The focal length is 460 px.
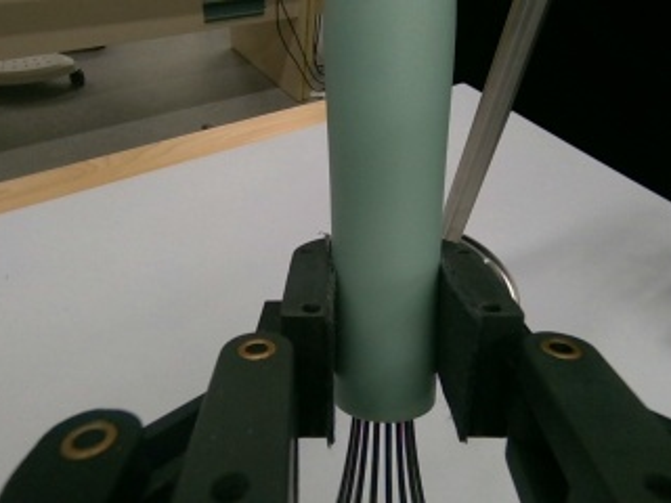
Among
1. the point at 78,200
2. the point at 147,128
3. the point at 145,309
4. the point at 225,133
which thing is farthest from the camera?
the point at 147,128

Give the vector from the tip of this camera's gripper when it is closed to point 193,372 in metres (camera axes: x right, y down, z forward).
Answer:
(-0.104, 0.074, 0.189)

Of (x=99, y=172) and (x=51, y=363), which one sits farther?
(x=99, y=172)

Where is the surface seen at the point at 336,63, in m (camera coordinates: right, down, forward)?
(0.000, -0.032, 0.078)

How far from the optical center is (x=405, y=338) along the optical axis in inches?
3.52

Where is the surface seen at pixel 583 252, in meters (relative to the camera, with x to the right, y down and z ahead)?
(0.233, 0.001, 0.426)

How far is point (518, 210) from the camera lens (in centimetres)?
46.3

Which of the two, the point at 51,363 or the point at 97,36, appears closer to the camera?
the point at 51,363

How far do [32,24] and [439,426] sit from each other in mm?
1368

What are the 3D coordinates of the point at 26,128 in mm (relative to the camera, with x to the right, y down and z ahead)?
(-1012, -402, 1464)

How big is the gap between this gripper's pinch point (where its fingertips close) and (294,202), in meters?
0.331

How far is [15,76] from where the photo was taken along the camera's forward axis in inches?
59.59

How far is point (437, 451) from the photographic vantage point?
0.919 feet

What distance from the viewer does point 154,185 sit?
43.2cm

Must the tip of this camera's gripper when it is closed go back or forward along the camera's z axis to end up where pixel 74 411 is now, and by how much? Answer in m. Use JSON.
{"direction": "forward", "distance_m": 0.161}

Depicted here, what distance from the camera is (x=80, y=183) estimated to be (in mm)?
450

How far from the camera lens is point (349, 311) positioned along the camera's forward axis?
0.090 m

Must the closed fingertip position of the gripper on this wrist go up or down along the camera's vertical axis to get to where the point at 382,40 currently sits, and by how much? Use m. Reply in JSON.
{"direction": "up", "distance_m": 0.041}

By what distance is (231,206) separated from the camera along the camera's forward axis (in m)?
0.421

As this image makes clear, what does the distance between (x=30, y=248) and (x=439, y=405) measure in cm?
33.7

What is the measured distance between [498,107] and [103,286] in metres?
0.304

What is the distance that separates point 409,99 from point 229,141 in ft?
1.568

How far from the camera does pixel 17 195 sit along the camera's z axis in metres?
0.430

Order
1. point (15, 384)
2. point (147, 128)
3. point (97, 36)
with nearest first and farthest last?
1. point (15, 384)
2. point (97, 36)
3. point (147, 128)

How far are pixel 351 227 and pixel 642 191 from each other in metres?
0.553

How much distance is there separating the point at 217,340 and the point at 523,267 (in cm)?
26.9

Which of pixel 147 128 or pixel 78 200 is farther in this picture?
pixel 147 128
